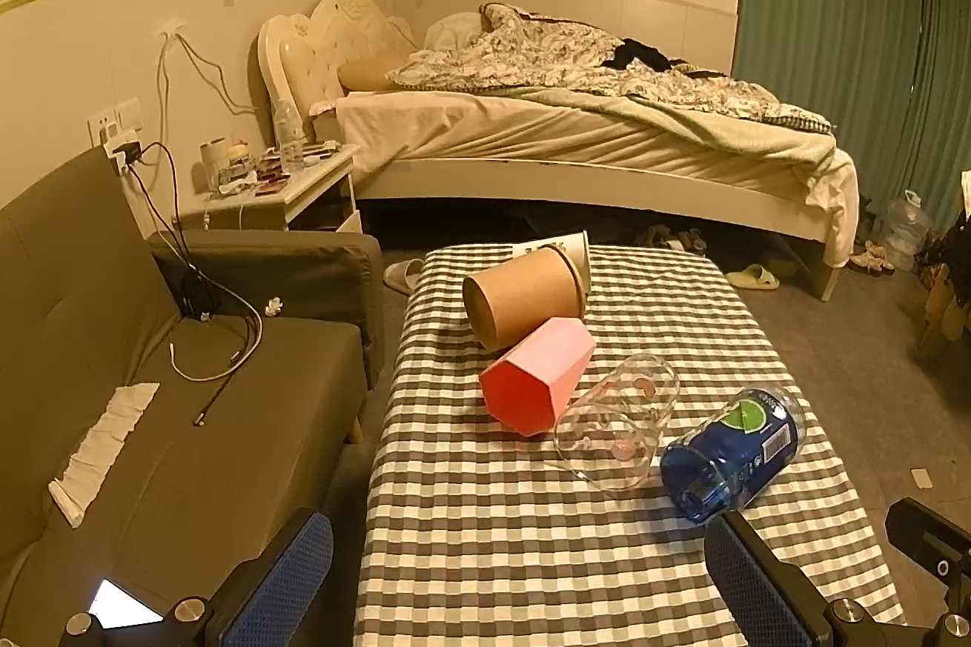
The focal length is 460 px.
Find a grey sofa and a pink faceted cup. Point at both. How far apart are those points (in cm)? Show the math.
Grey sofa: pixel (256, 421), depth ≈ 62.3 cm
Pink faceted cup: pixel (537, 375), depth ≈ 32.0 cm
Offset in the image plane ≈ 42.2 cm
Depth offset = 62.3 - 32.0 = 30.3 cm
Straight-line distance = sqrt(offset in the image plane^2 + depth offset^2) = sqrt(42.2^2 + 30.3^2) = 52.0 cm
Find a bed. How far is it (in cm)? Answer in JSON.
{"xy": [571, 136], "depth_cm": 127.2}
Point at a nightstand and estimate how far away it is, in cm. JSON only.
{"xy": [274, 188], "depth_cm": 92.7}
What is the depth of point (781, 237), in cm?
181.8
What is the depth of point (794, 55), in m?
2.005
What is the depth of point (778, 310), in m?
1.451
